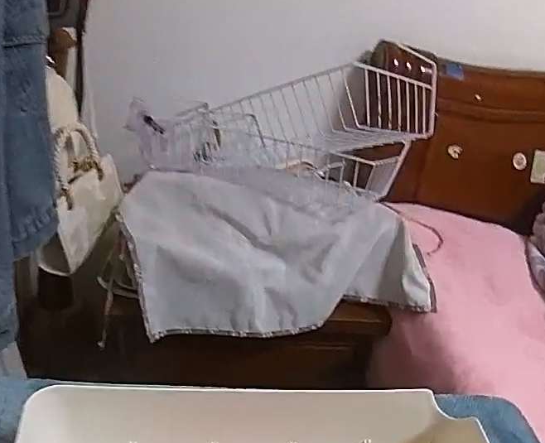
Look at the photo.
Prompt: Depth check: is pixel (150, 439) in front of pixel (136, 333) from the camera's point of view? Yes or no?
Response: Yes.

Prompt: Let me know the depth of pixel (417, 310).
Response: I'd estimate 84.7 cm.

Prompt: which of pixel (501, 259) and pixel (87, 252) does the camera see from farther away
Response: It's pixel (501, 259).

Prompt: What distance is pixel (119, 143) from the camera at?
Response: Estimated at 94.6 cm.

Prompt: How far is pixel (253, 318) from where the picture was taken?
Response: I'd say 82.9 cm.

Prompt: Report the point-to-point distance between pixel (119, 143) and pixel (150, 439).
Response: Somewhere around 72.4 cm.

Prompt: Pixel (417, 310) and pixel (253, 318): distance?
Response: They're about 28.5 cm apart.

